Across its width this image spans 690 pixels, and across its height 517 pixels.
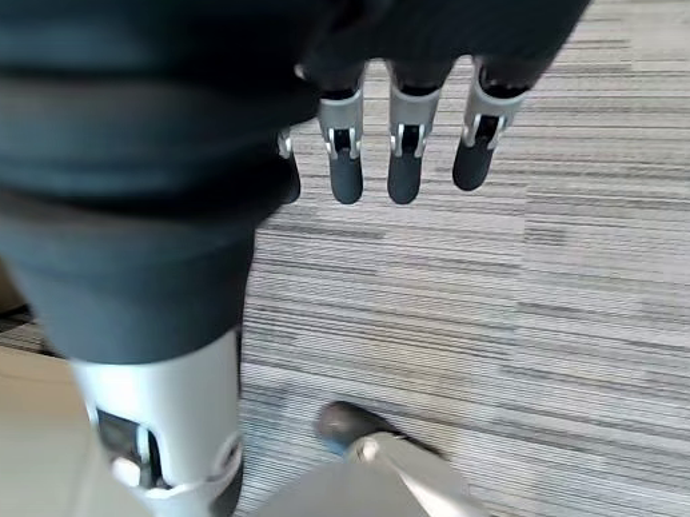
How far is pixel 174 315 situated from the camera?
5.4cm

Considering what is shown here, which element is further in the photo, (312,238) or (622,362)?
(312,238)

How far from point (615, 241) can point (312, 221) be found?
0.434m

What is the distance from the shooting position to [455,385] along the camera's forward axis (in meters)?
0.559

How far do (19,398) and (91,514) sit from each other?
15.9 cm

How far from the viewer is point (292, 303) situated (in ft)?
2.126

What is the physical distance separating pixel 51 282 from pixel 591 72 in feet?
2.670

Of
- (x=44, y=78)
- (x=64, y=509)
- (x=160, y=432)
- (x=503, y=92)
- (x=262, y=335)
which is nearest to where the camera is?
(x=44, y=78)

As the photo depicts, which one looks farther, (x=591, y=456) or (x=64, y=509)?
(x=591, y=456)

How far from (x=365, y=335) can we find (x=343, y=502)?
1.278ft

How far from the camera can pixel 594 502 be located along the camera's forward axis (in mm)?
485

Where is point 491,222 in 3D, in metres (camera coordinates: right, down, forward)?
(0.215, -0.052, 0.632)

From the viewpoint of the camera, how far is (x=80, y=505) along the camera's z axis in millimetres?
402

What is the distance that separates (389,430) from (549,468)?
0.638 ft

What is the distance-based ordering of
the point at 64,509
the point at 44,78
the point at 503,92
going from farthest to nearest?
the point at 64,509 > the point at 503,92 > the point at 44,78

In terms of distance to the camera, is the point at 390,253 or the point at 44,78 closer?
the point at 44,78

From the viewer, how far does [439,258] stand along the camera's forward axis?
627 millimetres

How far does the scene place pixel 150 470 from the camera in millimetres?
75

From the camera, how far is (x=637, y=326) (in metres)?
0.543

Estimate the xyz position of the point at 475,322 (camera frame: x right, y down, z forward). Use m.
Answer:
(0.180, 0.089, 0.584)

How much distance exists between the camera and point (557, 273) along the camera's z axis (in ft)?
1.924

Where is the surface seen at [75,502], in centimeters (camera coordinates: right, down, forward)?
(-27.3, 24.7, 39.7)

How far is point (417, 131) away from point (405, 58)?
0.266 ft
